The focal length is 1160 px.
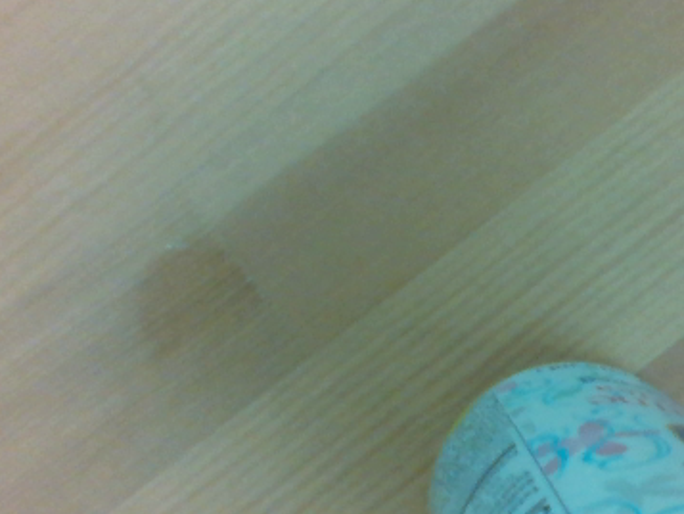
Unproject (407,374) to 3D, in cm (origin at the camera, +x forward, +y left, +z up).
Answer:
(20.7, -1.2, -2.1)

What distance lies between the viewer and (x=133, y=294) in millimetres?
204

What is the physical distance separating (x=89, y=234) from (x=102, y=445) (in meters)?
0.037

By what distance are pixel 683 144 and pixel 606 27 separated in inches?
1.00

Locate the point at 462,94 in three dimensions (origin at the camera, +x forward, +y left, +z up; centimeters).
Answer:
(20.3, -2.1, 2.9)

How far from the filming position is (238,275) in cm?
20.4

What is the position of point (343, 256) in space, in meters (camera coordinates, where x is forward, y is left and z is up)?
(0.204, 0.000, 0.000)

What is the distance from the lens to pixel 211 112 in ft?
0.659

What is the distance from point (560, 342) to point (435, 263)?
0.089 feet

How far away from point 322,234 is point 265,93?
26mm

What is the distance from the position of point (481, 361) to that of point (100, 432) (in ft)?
0.221

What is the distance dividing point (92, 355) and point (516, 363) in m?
0.074

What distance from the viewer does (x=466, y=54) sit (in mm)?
202

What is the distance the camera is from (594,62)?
0.665 feet

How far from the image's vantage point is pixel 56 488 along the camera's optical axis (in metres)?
0.207

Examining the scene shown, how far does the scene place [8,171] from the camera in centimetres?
20.1

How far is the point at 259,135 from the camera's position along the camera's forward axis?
202 millimetres

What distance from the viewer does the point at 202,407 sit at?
0.676ft
